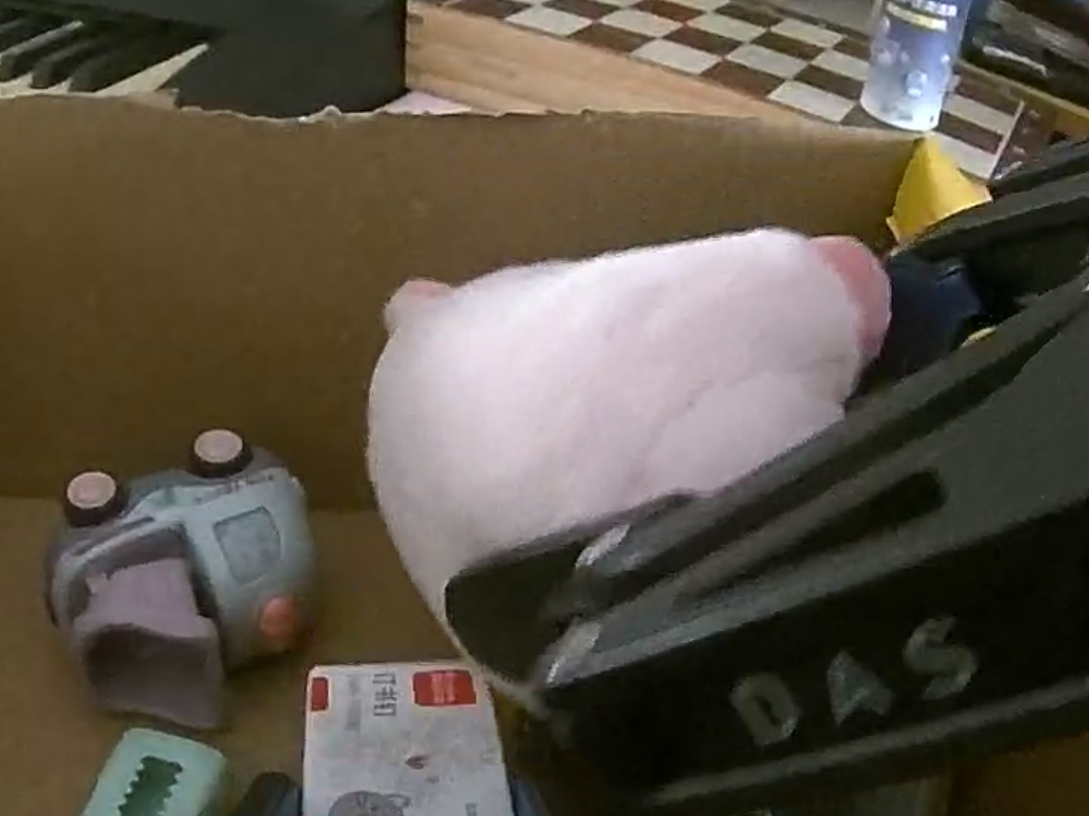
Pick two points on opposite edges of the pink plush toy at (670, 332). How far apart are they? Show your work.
True size ≈ 8.7 cm
Opposite edges: (371, 477), (858, 243)
Size in pixels = √((858 - 371)² + (477 - 243)²) = 540 px
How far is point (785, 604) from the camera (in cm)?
8.1
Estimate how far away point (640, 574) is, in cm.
11.2
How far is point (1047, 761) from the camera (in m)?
0.16
